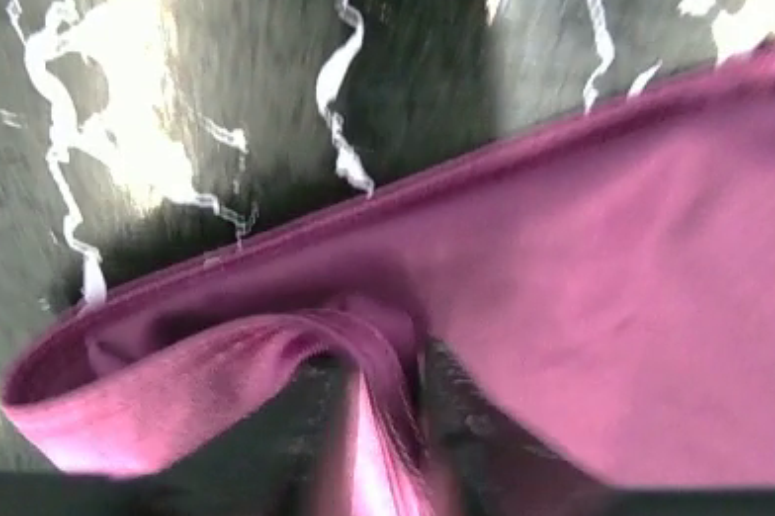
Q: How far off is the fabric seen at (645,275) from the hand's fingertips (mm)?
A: 51
